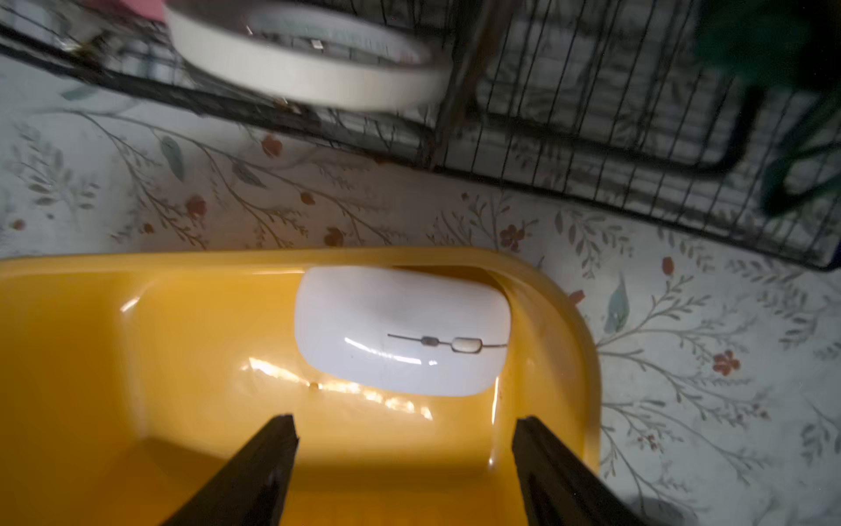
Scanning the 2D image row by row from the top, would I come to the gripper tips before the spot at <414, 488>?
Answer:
Yes.
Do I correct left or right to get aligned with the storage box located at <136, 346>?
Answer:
Easy: left.
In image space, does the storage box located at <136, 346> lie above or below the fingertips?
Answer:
In the picture, the storage box located at <136, 346> is above the fingertips.
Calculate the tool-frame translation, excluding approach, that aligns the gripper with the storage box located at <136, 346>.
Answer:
The alignment correction needed for the storage box located at <136, 346> in the gripper's own frame is 15.9 cm left and 3.1 cm down.
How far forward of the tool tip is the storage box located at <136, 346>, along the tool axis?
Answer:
The storage box located at <136, 346> is 6.7 cm ahead.
